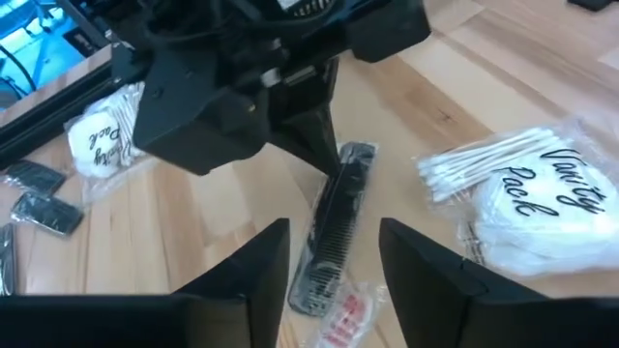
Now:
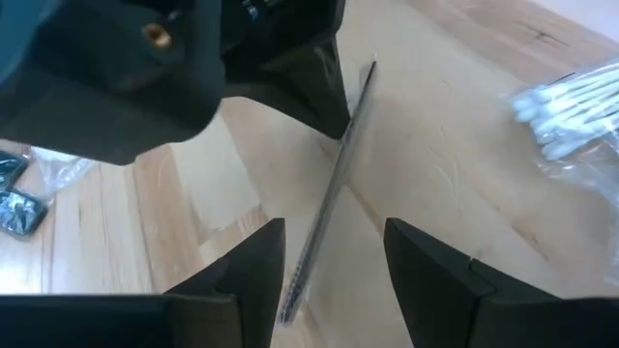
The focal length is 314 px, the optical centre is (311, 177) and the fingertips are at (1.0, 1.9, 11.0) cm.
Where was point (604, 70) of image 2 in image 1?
[474, 146]
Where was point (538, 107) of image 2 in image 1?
[430, 168]
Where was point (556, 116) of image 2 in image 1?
[439, 175]
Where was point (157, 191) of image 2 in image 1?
[174, 207]
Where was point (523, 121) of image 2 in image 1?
[422, 176]
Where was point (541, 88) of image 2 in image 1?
[434, 155]
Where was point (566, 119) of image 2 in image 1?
[444, 177]
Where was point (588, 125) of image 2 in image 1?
[456, 181]
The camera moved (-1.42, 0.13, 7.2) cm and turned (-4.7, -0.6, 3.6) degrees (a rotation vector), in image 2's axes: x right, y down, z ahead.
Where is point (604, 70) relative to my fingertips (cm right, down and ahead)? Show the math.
Match in image 1: (474, 146)
Lens distortion: small
Without the rotation = (474, 146) rotated by (4.7, 0.6, -3.6) degrees = (477, 109)
Disparity in x = 477 − 604 = -127 px
Pixels from centre = 477 − 311 = 166 px
Depth = (focal length × move right − pixels from centre × move ahead) ÷ disparity = (314 × (-1.42) − 166 × 7.2) ÷ (-127) = (-445.88 − 1195.2) ÷ (-127) = -1641.08 ÷ (-127) = 12.9 cm
Right of the camera ≈ 12.2 cm
Down from the camera ≈ -4.5 cm
From the fingertips = (right, down, depth) − fingertips = (12.2, -4.5, 12.9) − (1.0, 1.9, 11.0) = (11.2, -6.4, 1.9) cm
Between the fingers? no
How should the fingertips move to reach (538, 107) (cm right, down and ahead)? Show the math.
Match in image 1: (430, 168)
Lens distortion: small
Without the rotation = (430, 168) rotated by (4.7, 0.6, -3.6) degrees = (433, 134)
Disparity in x = 433 − 538 = -105 px
Pixels from centre = 433 − 311 = 122 px
Depth = (focal length × move right − pixels from centre × move ahead) ÷ disparity = (314 × (-1.42) − 122 × 7.2) ÷ (-105) = (-445.88 − 878.4) ÷ (-105) = -1324.28 ÷ (-105) = 12.6 cm
Right of the camera = (x − centre x) × depth ÷ focal length = (538 − 311) × 12.6 ÷ 314 = 9.1 cm
Down from the camera = (y − centre y) × depth ÷ focal length = (107 − 177) × 12.6 ÷ 314 = -2.8 cm
From the fingertips = (right, down, depth) − fingertips = (9.1, -2.8, 12.6) − (1.0, 1.9, 11.0) = (8.1, -4.7, 1.6) cm
Between the fingers? no
